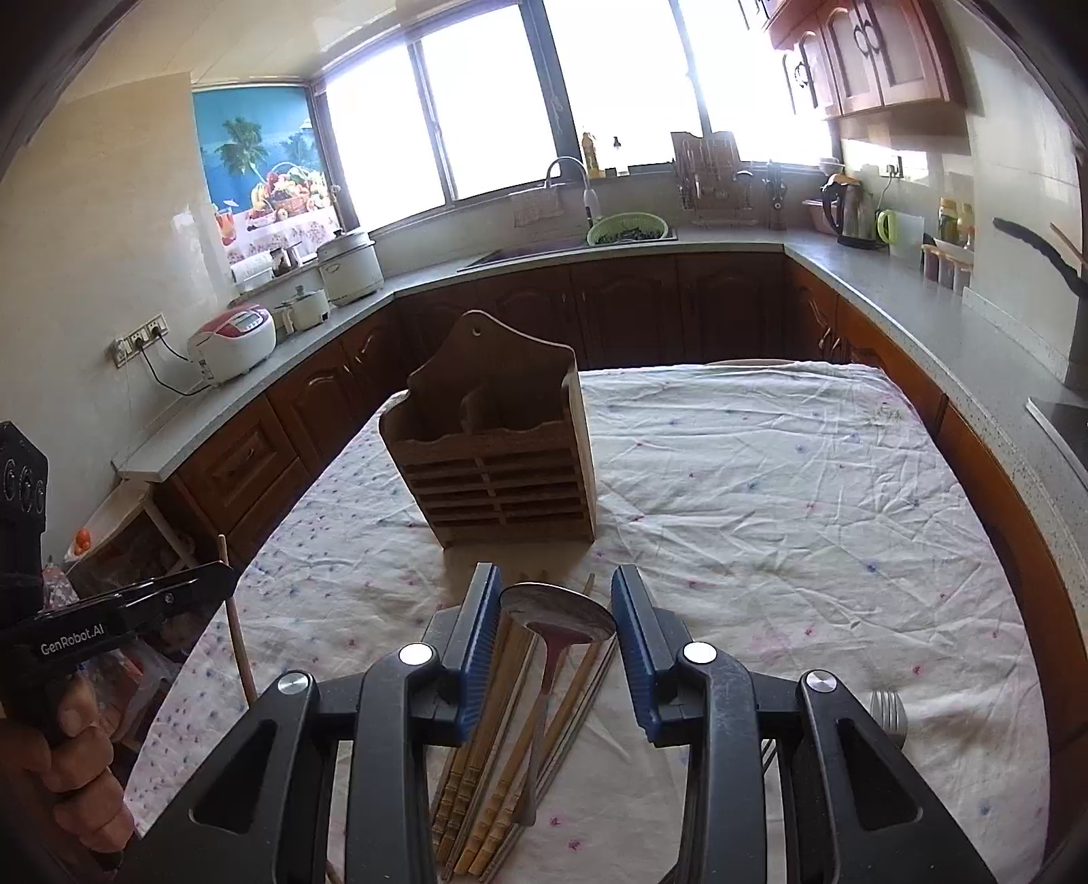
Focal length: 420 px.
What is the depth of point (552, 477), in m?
0.306
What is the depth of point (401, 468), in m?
0.315
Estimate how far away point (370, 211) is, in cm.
194.7
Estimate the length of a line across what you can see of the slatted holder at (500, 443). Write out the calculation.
Real size ≈ 19.3 cm
Edge pixels: (479, 310), (492, 543)
Apparent size = √((492 − 479)² + (543 − 310)²) = 233 px
